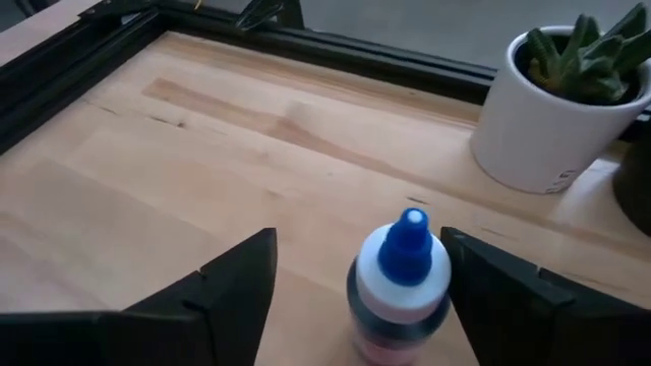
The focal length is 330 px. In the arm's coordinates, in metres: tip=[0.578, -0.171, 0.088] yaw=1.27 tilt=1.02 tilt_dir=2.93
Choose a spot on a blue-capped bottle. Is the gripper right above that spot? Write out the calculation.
Blue-capped bottle: at (399, 273)
Where the gripper would land: (363, 240)
Gap right in the image ≈ 0.009 m
Gap up in the image ≈ -0.017 m
Image right, in the arm's axes = (cos(yaw), sin(yaw)) = (cos(1.27), sin(1.27)) = (0.296, 0.955)
Image up, in the arm's axes = (-sin(yaw), cos(yaw)) = (-0.955, 0.296)
Move = gap right · image right + gap up · image up = 0.009 · (0.296, 0.955) + (-0.017) · (-0.955, 0.296) = (0.019, 0.004) m
New position = tip + move = (0.578, -0.171) + (0.019, 0.004) = (0.597, -0.167) m
Length of the move = √(0.019² + 0.004²) = 0.019 m
Lined up (within 0.02 m)? 0.019 < 0.02, so yes
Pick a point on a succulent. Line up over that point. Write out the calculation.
Succulent: at (580, 71)
Where the gripper would land: (363, 240)
Gap right in the image ≈ 0.103 m
Gap up in the image ≈ 0.081 m
Image right, in the arm's axes = (cos(yaw), sin(yaw)) = (cos(1.27), sin(1.27)) = (0.296, 0.955)
Image up, in the arm's axes = (-sin(yaw), cos(yaw)) = (-0.955, 0.296)
Move = gap right · image right + gap up · image up = 0.103 · (0.296, 0.955) + 0.081 · (-0.955, 0.296) = (-0.047, 0.122) m
New position = tip + move = (0.578, -0.171) + (-0.047, 0.122) = (0.531, -0.049) m
Length of the move = √((-0.047)² + 0.122²) = 0.131 m
Lined up already (within 0.02 m)? 0.131 ≥ 0.02, so no
